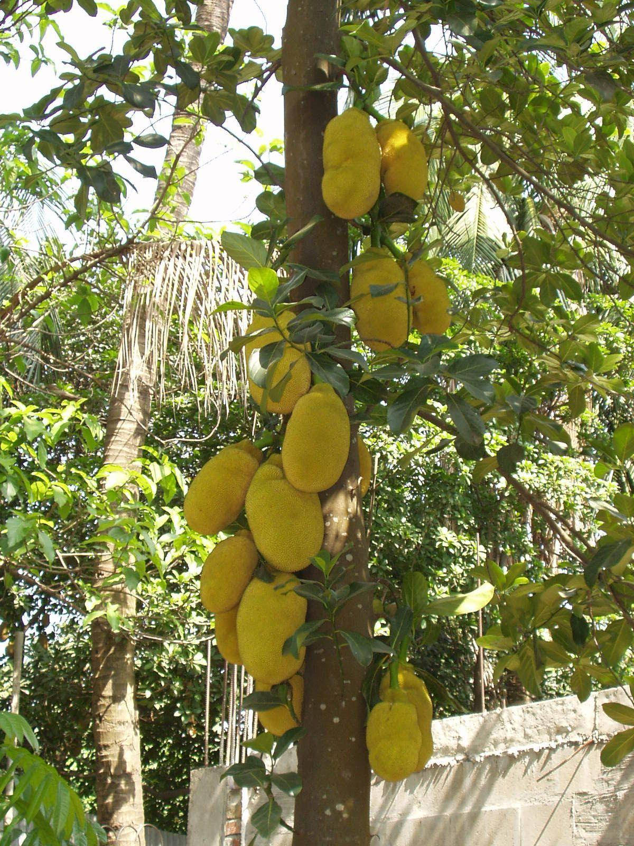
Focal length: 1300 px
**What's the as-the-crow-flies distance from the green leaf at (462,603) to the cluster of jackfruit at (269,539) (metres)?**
0.56 metres

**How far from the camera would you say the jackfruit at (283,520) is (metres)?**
3.20 metres

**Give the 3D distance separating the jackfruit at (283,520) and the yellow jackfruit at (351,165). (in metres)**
0.96 metres

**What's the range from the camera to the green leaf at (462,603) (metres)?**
3.40 metres

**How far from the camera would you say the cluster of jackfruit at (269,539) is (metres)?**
3.21 metres

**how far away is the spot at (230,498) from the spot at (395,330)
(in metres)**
0.63 metres

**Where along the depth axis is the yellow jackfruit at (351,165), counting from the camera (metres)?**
3.41 metres

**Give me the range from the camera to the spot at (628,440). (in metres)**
3.71 metres

